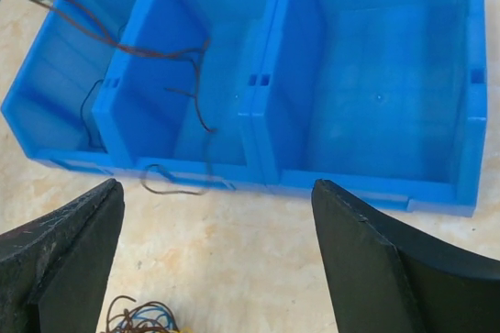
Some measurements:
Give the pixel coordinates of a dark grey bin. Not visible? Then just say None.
None
Where in the image can you see the three-compartment blue bin? Not visible? Then just say None.
[382, 188]
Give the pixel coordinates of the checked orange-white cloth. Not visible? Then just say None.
None
